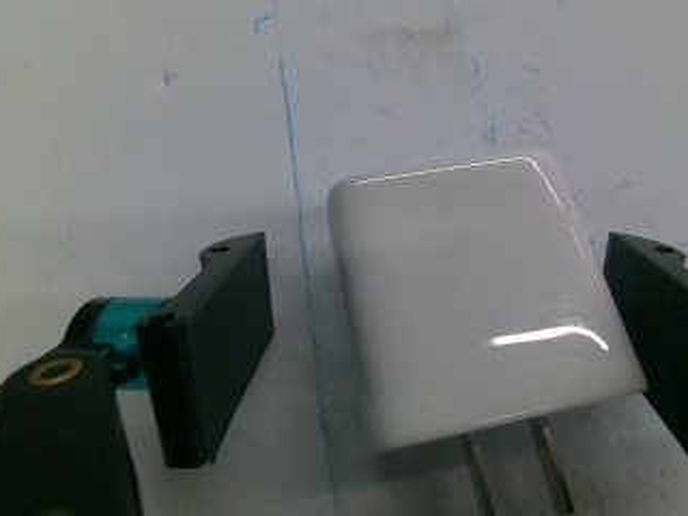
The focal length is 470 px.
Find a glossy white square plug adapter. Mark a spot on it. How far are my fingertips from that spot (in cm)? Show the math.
Where the fingertips would meet: at (433, 288), depth ≈ 11.4 cm
Glossy white square plug adapter: at (489, 338), depth ≈ 7.6 cm
Forward = object depth - fingertip depth = 7.6 - 11.4 = -3.8 cm
Right of the fingertips ≈ 0.6 cm
Down from the fingertips ≈ 0.6 cm
Distance = sqrt(forward^2 + right^2 + down^2) = sqrt((-3.8)^2 + 0.6^2 + 0.6^2) = 3.9 cm
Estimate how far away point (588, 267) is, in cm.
8.2
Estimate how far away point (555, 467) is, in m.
0.09
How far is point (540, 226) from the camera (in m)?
0.09
